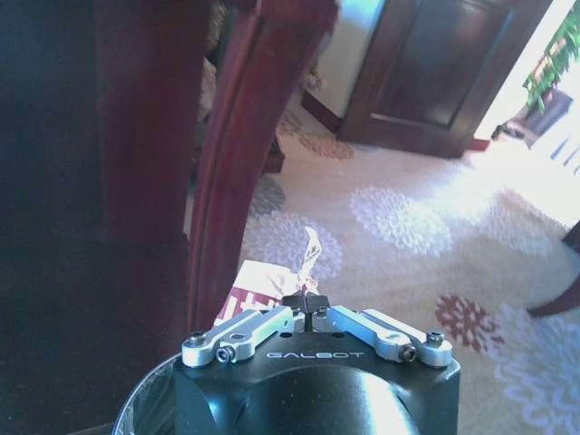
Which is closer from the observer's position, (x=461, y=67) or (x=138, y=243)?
(x=138, y=243)

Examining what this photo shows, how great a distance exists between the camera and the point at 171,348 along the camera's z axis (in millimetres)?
679

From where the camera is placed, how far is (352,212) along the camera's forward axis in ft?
4.446

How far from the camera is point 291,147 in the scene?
168.6cm

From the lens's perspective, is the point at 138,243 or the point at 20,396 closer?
the point at 20,396

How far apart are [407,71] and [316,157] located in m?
0.665

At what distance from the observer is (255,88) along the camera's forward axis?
333 mm

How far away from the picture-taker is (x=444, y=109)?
196.2 cm

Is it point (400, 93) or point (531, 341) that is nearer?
point (531, 341)

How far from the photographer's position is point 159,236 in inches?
34.11

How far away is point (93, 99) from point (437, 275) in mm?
1093

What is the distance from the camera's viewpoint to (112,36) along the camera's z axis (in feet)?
1.911

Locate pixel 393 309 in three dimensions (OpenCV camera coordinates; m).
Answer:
(0.304, 0.255, 0.998)

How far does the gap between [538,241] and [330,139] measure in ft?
3.601

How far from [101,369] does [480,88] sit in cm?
215.7

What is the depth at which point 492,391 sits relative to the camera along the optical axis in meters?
0.868

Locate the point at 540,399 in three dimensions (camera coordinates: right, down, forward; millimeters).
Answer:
(641, 454, 885)
